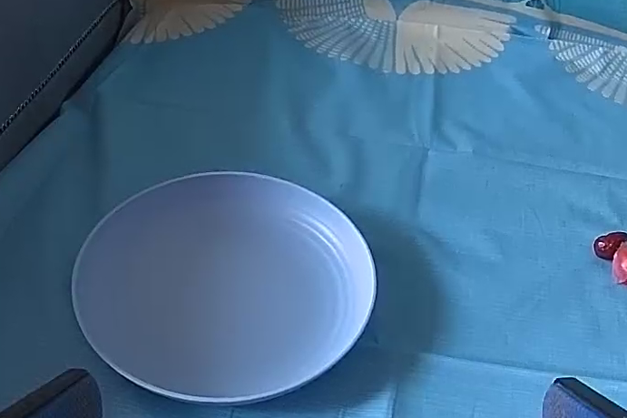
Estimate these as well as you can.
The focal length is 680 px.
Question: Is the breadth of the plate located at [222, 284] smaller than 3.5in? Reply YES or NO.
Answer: NO

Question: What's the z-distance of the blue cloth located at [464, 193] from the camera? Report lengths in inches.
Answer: 21in

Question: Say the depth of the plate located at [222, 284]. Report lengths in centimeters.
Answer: 45cm

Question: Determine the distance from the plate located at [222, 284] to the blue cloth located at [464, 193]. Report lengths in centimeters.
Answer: 21cm

